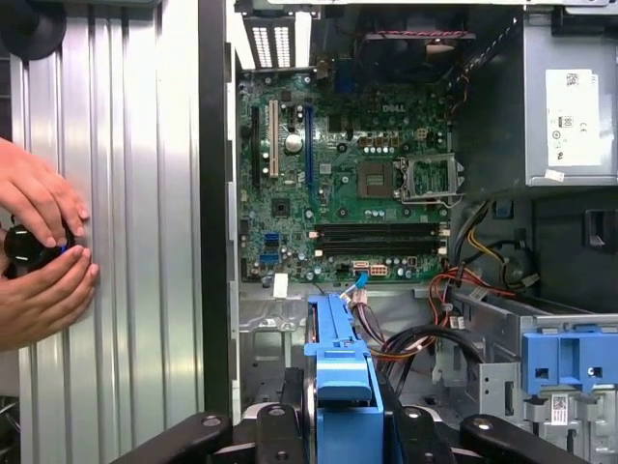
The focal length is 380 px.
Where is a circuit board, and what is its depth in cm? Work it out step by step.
Location: (326, 174)
Endpoints: (344, 92), (346, 281)
Span in pixels = sqrt((346 - 344)^2 + (281 - 92)^2) = 189 px
Real span: about 22.0 cm
Depth = focal length * real span / span in pixels = 380 * 22.0 / 189 = 44.2 cm
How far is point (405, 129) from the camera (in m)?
0.446
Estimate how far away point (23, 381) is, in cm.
45.6
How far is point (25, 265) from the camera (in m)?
0.407
